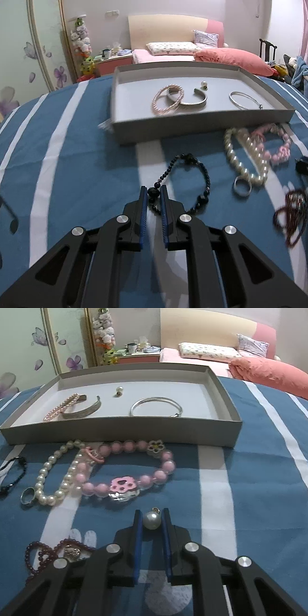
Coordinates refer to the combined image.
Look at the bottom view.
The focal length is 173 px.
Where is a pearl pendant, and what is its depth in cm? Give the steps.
Pixel: (152, 520)
Opposite edges: (152, 508), (152, 529)
Span in the image = 529 − 508 = 21 px
Real span ≈ 1.5 cm
Distance = focal length × real span ÷ span in the image = 173 × 1.5 ÷ 21 = 12.4 cm
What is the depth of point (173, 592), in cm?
9.4
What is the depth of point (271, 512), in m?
0.125
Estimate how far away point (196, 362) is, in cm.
132.7
